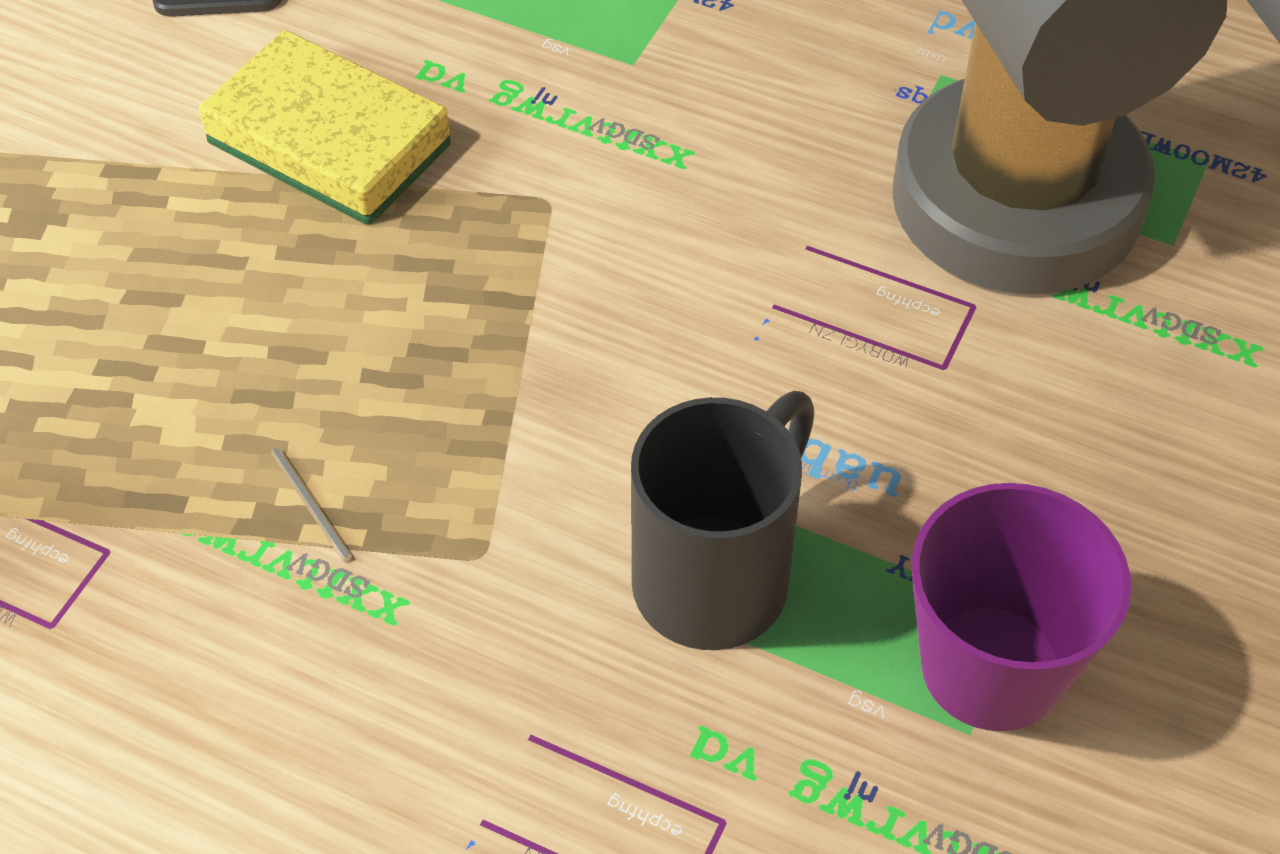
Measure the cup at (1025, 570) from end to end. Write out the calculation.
Actual span ≈ 9.7 cm
Edges: (927, 686), (1081, 505)
Apparent span = √((1081 − 927)² + (686 − 505)²) = 238 px
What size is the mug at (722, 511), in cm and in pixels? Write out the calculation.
Actual span ≈ 10.9 cm
Edges: (722, 398), (722, 649)
Apparent span = 649 − 398 = 251 px
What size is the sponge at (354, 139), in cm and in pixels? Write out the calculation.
Actual span ≈ 11.2 cm
Edges: (232, 76), (420, 173)
Apparent span = √((420 − 232)² + (173 − 76)²) = 212 px
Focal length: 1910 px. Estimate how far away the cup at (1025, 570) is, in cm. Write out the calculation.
Depth = focal length × actual span / apparent span = 1910 × 9.7 / 238 = 77.8 cm
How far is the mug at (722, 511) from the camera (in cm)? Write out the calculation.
Depth = focal length × actual span / apparent span = 1910 × 10.9 / 251 = 82.9 cm
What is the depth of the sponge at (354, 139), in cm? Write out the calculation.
Depth = focal length × actual span / apparent span = 1910 × 11.2 / 212 = 100.9 cm
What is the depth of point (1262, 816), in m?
0.77
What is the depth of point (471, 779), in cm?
78.0
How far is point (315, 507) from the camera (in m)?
0.85
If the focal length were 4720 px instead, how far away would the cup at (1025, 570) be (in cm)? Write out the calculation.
Depth = focal length × actual span / apparent span = 4720 × 9.7 / 238 = 192.4 cm
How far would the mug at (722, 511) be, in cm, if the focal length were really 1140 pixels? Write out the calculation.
Depth = focal length × actual span / apparent span = 1140 × 10.9 / 251 = 49.5 cm
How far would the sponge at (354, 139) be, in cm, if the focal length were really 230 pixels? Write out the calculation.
Depth = focal length × actual span / apparent span = 230 × 11.2 / 212 = 12.2 cm
